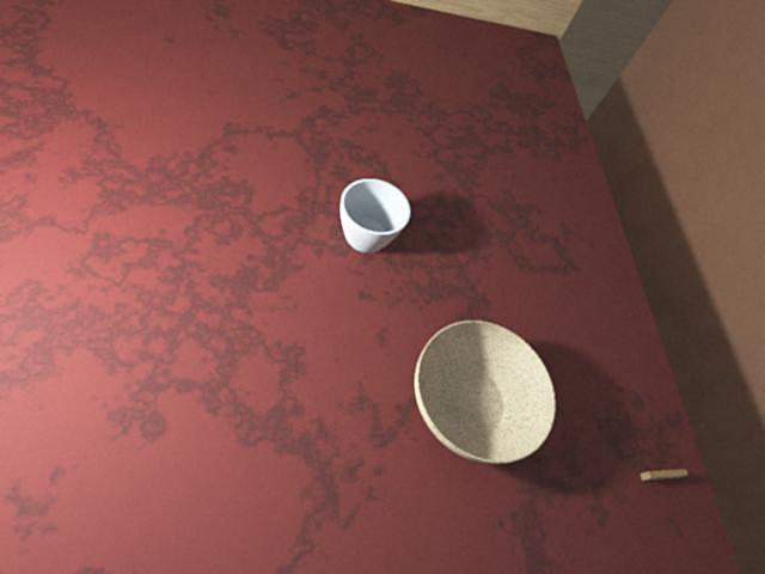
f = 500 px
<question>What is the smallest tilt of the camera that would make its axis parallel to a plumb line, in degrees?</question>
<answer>33°</answer>
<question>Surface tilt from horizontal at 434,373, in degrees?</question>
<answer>32°</answer>
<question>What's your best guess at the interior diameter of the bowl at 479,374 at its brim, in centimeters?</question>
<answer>16 centimetres</answer>
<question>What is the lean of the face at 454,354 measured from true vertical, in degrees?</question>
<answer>57°</answer>
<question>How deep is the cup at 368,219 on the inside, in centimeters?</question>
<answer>6 centimetres</answer>
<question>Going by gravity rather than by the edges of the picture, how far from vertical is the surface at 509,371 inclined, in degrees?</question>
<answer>53°</answer>
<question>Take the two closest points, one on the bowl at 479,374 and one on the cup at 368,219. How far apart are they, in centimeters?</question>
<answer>13 centimetres</answer>
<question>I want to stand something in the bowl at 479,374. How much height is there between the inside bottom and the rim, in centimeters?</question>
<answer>5 centimetres</answer>
